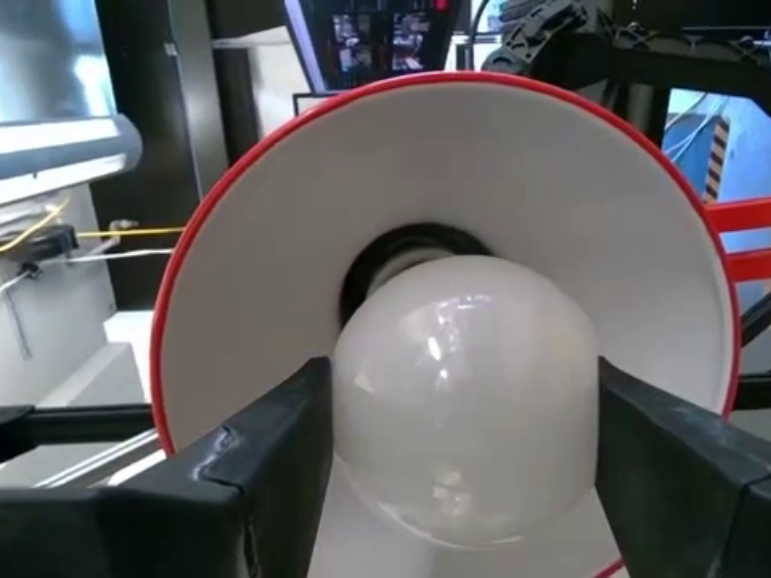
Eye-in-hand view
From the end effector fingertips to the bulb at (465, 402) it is 1.6 centimeters.
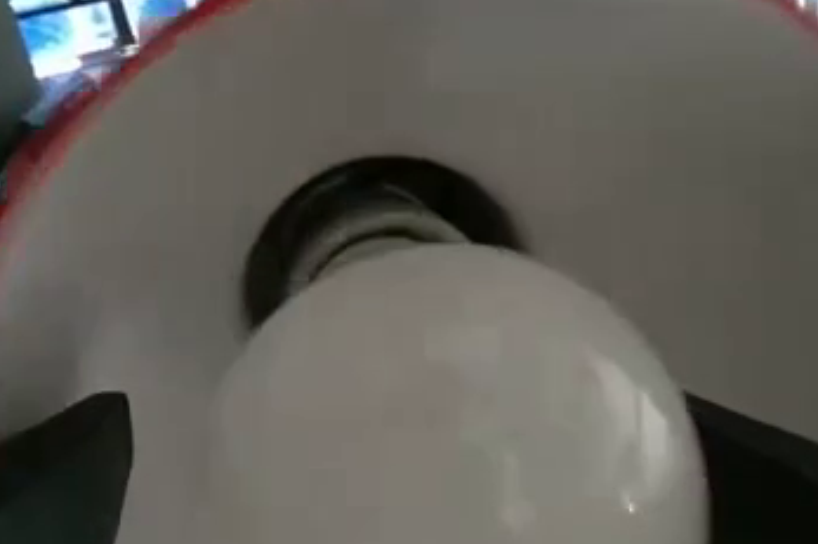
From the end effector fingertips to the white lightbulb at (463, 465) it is 3.8 centimeters.
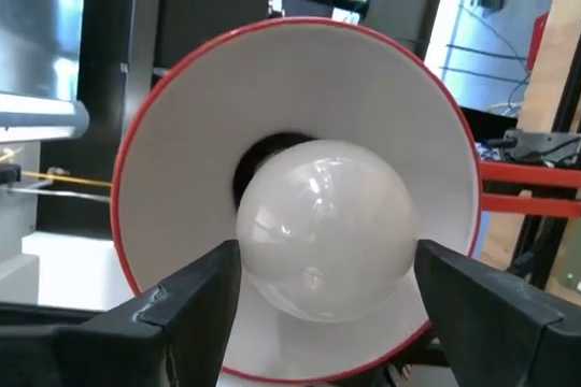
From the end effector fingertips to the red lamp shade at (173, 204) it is 8.2 centimeters.
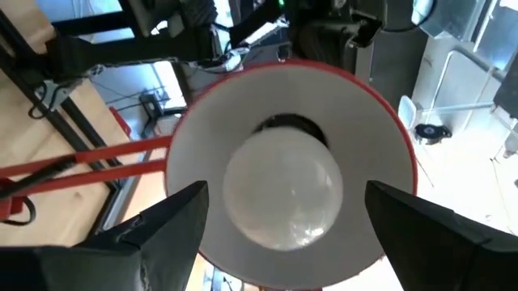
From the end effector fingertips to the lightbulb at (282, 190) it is 2.5 centimeters.
